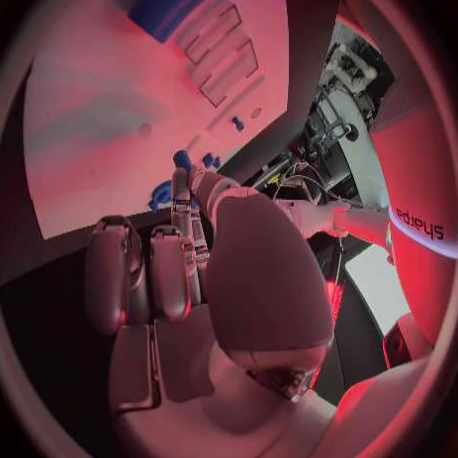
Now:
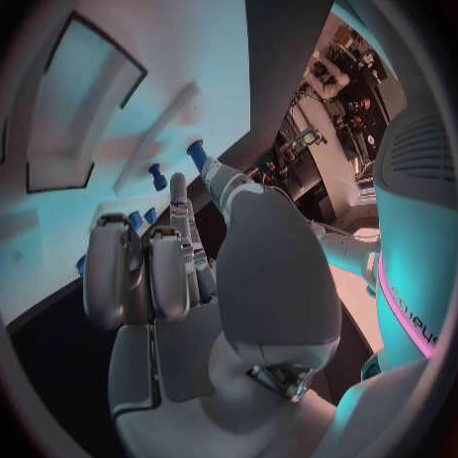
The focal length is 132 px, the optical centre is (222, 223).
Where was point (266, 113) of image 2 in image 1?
[297, 99]
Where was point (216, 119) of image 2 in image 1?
[267, 99]
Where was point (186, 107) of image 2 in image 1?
[257, 88]
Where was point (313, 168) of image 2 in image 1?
[342, 161]
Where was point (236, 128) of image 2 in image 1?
[277, 108]
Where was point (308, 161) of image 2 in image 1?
[337, 154]
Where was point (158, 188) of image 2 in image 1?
[237, 131]
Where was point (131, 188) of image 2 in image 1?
[216, 132]
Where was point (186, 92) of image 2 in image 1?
[258, 81]
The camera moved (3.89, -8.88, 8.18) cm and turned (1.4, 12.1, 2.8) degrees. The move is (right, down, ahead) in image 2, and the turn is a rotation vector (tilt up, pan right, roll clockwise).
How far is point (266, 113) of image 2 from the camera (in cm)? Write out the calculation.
In image 1: (297, 99)
Lens distortion: too large to triangulate
Depth by eye ≈ 19.8 cm
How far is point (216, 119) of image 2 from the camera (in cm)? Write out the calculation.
In image 1: (267, 99)
Lens distortion: too large to triangulate
Depth by eye ≈ 13.0 cm
